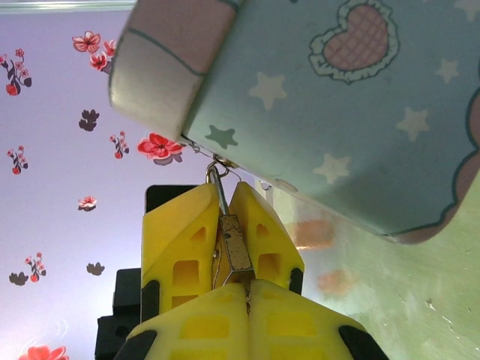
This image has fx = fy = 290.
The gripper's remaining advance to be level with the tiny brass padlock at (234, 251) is 0.3 in.
